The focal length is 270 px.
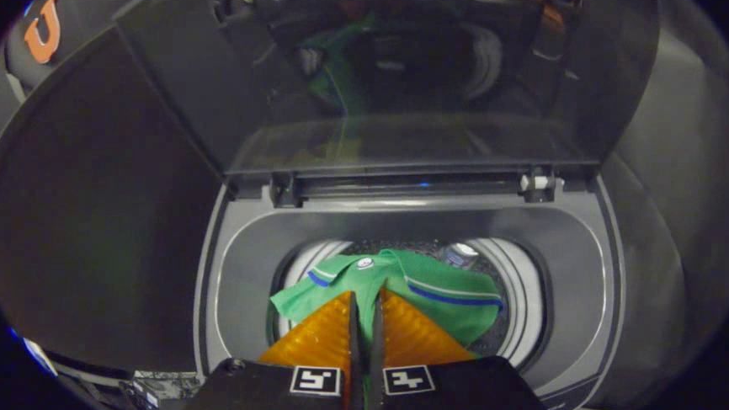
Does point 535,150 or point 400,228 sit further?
point 400,228

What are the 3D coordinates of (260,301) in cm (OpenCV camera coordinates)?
(-10.4, 11.4, 24.3)

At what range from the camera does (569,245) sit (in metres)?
0.19

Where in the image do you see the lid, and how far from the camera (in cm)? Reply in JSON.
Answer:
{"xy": [395, 56], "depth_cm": 13.8}

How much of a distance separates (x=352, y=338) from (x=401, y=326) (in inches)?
0.92

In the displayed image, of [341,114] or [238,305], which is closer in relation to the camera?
[341,114]

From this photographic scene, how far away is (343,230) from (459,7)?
0.723 ft

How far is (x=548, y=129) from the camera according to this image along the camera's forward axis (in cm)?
16.6

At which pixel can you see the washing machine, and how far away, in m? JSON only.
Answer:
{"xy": [580, 276], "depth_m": 0.172}

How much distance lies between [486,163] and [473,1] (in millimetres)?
144

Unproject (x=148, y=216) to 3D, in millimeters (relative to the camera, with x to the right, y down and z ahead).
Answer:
(-207, 18, 198)

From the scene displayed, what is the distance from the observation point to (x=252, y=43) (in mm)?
129

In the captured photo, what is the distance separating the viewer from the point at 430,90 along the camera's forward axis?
0.519ft

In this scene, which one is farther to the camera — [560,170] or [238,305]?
[238,305]

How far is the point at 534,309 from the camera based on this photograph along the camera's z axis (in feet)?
0.68

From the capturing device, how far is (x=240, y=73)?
0.498 ft

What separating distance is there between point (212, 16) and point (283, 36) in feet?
0.17

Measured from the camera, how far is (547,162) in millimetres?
188

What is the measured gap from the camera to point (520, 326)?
0.675 feet

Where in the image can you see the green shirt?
[445, 288]
